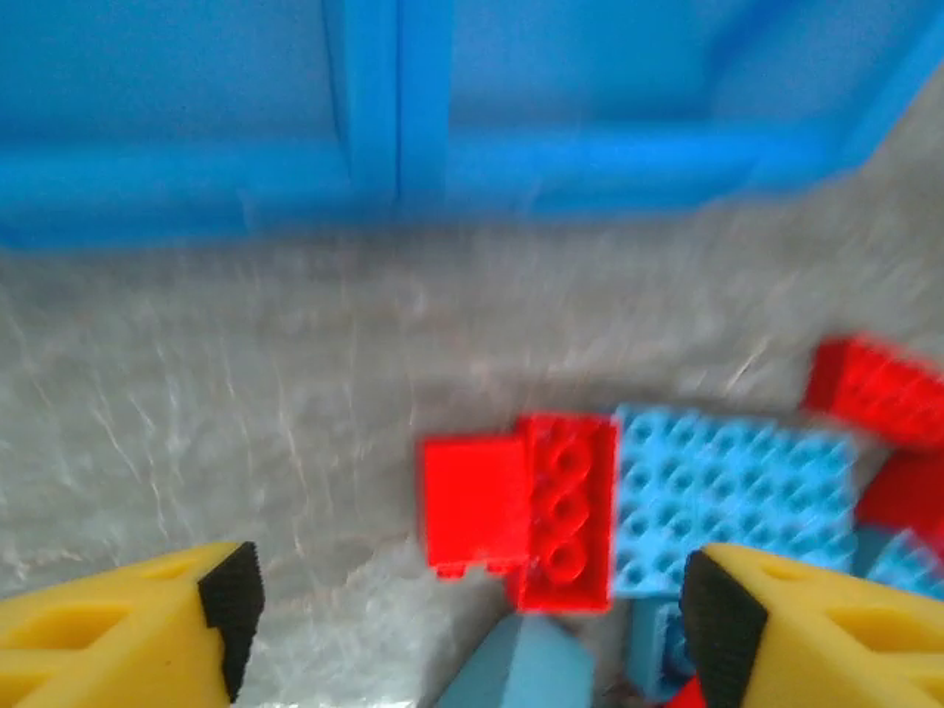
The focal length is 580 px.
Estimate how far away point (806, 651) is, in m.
0.063
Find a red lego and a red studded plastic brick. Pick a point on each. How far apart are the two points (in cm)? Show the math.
Red lego: at (474, 480), depth ≈ 18.0 cm
Red studded plastic brick: at (571, 449), depth ≈ 19.9 cm
Difference across the image ≈ 3.4 cm
Depth difference = 19.9 − 18.0 = 1.9 cm
Distance = √(difference across the image² + depth difference²) = √(3.4² + 1.9²) = 3.9 cm
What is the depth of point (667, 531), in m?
0.202
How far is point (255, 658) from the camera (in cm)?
19.2
